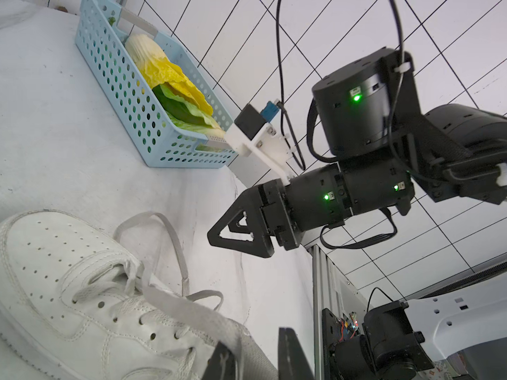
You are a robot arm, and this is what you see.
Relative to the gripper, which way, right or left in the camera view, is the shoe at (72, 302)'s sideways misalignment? Left.
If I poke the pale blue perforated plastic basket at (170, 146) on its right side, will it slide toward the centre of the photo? No.
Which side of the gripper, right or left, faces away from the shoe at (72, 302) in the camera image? Right.
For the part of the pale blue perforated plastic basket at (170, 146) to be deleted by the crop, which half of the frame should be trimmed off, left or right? Left.
